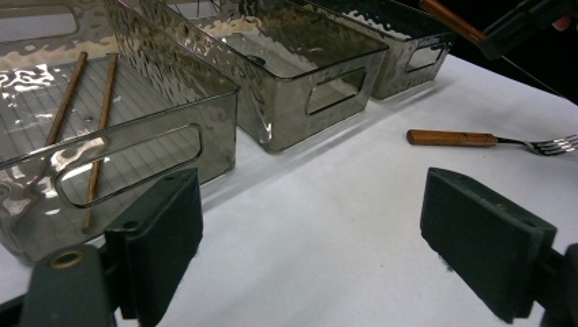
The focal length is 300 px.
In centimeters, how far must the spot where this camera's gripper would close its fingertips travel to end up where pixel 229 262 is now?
10.7

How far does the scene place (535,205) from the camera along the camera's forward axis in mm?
268

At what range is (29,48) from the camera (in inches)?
12.39

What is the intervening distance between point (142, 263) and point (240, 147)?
8.50 inches

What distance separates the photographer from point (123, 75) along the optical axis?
333 millimetres

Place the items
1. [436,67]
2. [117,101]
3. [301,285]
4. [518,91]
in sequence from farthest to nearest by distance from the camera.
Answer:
[518,91], [436,67], [117,101], [301,285]

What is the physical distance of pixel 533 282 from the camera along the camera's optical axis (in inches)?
2.53

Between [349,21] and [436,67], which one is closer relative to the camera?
[349,21]

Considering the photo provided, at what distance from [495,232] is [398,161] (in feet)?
0.753

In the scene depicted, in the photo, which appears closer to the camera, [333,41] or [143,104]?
[143,104]

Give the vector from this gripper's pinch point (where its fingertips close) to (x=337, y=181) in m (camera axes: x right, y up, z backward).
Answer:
(0.033, -0.008, -0.145)

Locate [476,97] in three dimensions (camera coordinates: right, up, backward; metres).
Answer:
(0.269, 0.096, -0.422)

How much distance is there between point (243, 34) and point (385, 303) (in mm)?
433

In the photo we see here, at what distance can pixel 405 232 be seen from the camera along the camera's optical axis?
22.7cm

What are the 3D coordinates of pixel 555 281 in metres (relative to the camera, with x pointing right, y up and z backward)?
(0.054, -0.024, -0.060)

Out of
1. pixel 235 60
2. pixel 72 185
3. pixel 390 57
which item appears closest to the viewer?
pixel 72 185

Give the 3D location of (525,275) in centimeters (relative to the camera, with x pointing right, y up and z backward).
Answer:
(5.1, -2.4, -6.4)

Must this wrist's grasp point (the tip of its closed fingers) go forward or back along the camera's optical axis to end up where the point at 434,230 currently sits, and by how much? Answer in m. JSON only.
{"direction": "back", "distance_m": 0.022}

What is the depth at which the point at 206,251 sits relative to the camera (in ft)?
0.638

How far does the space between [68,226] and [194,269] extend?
0.076 meters

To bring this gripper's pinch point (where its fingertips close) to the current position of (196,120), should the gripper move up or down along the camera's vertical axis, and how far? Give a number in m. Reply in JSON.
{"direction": "up", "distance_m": 0.036}

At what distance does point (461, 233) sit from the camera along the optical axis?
0.263 ft

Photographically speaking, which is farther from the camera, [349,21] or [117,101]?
[349,21]

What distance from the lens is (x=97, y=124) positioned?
267 mm

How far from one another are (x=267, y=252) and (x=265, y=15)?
0.355 m

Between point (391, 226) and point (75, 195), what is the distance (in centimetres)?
23.5

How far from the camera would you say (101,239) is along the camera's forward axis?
0.189 m
